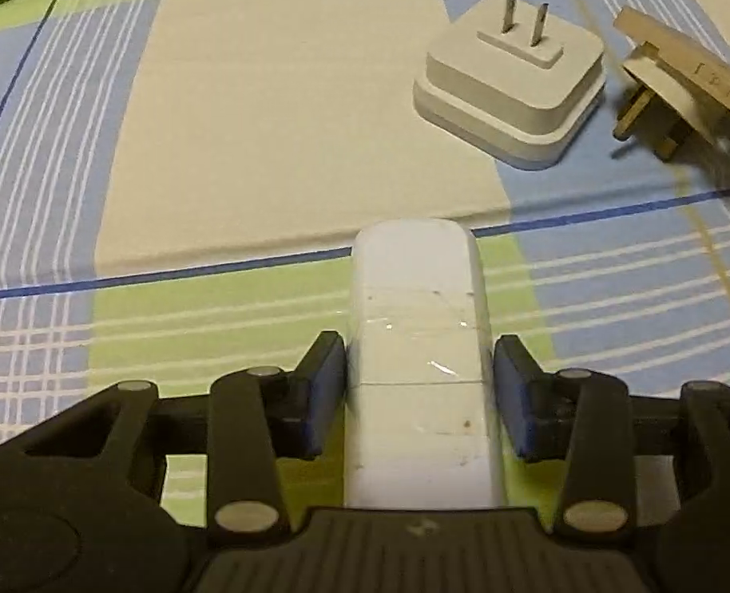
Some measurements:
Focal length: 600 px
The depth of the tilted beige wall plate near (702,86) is 16.6 cm.
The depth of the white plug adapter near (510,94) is 19.1 cm.
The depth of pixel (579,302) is 18.2 cm.
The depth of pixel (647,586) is 5.2 cm.
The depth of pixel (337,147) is 21.7 cm.
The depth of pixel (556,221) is 19.7 cm.
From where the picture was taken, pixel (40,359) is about 18.0 cm away.
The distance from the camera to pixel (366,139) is 21.9 cm.
